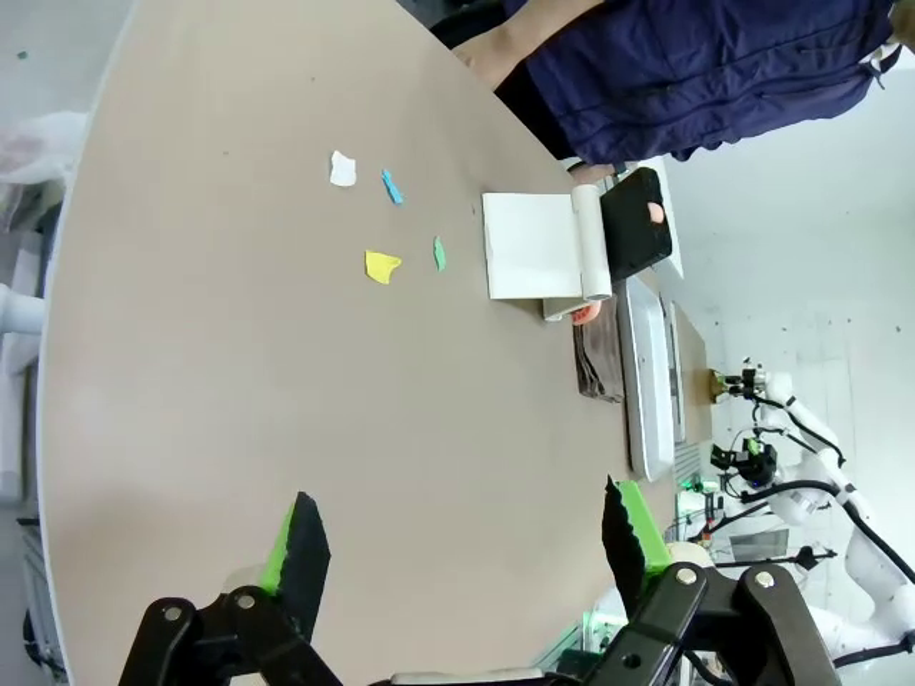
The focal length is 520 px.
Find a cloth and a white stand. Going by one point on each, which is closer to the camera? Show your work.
Cloth: pixel (646, 79), depth ≈ 64.5 cm
White stand: pixel (545, 239), depth ≈ 46.3 cm
Depths: 46.3 < 64.5
Answer: white stand
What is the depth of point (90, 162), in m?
0.17
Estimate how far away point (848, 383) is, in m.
3.06
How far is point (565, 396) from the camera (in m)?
0.58
